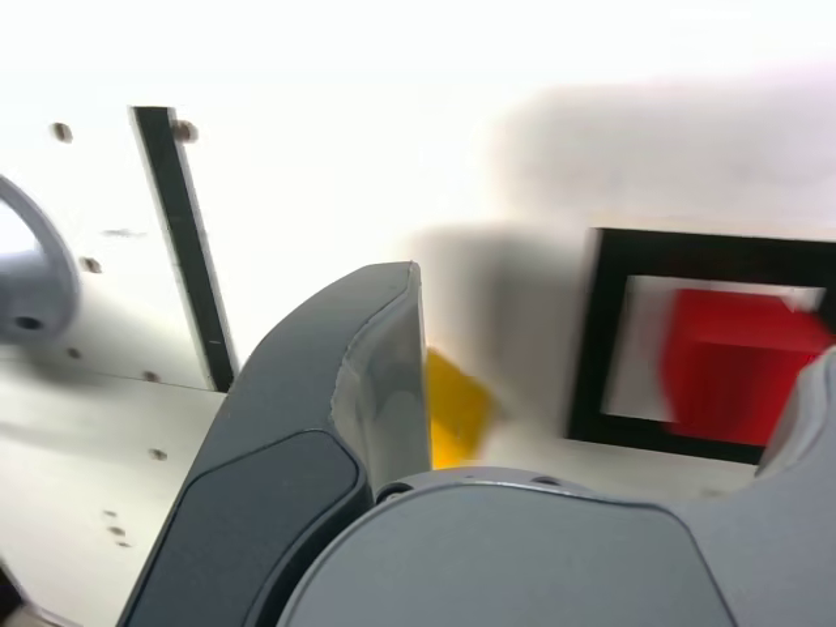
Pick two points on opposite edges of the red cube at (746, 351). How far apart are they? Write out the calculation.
True span ≈ 5.4 cm
Endpoints: (735, 442), (753, 296)
Apparent span = √((753 − 735)² + (442 − 296)²) = 147 px
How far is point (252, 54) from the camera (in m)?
0.190
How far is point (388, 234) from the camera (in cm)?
21.3
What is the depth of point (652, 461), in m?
0.239
